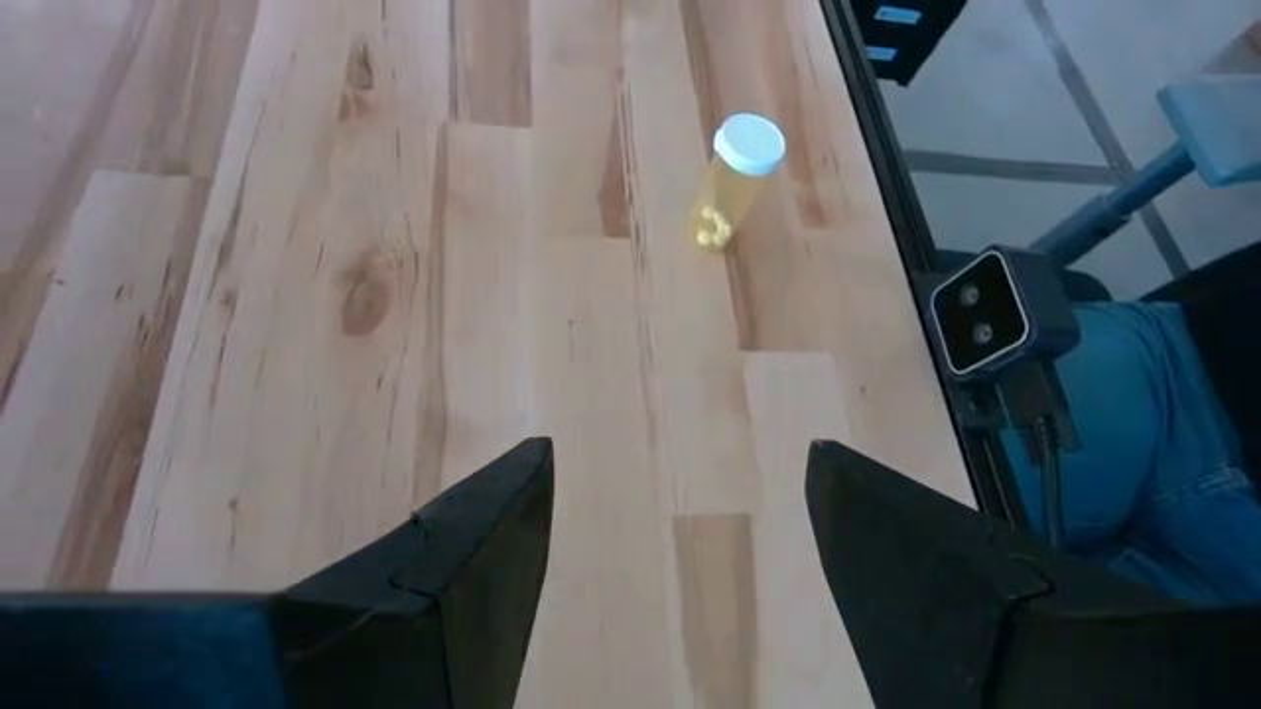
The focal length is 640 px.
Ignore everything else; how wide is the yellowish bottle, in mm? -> 23
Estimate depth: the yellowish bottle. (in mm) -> 248
